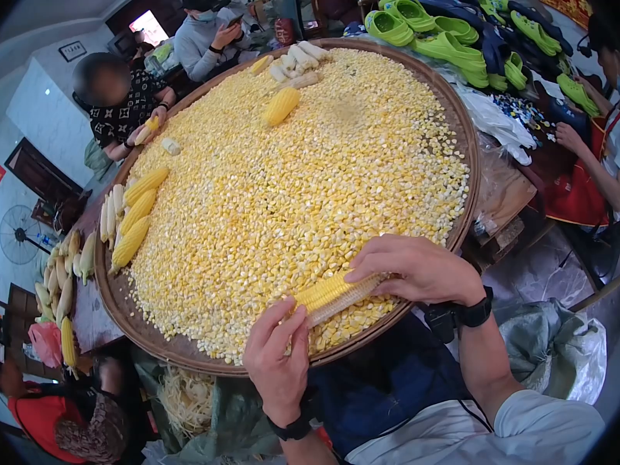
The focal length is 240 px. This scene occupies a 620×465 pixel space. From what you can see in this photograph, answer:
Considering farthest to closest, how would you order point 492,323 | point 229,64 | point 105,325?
point 229,64, point 105,325, point 492,323

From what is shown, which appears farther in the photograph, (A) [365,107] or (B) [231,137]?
(B) [231,137]

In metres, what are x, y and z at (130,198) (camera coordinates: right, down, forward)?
(-0.568, -0.104, 0.590)

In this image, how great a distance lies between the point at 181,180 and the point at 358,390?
749 mm

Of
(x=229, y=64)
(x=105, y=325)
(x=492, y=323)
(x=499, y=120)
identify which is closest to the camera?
(x=492, y=323)

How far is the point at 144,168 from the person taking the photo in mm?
752

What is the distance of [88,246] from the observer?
65.2cm

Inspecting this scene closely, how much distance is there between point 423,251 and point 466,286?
0.233 ft

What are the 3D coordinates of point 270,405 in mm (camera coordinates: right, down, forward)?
(-50, 229, 251)

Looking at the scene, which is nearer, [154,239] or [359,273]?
[359,273]

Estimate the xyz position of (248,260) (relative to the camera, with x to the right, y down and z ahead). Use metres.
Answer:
(-0.117, 0.053, 0.444)

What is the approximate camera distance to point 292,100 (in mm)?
604

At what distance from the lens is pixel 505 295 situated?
0.739 m

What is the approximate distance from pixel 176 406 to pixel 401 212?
0.821 metres

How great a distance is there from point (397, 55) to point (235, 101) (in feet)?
1.932

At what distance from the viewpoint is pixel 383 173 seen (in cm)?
44.4

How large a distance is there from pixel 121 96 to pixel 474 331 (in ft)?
4.923

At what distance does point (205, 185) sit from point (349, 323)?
48.1 cm

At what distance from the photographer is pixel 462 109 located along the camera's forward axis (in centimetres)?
38.7

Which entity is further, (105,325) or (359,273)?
(105,325)

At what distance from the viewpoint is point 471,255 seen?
48.8cm

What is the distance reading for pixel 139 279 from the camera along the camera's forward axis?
0.521m

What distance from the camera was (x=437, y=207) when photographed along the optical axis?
1.250 feet
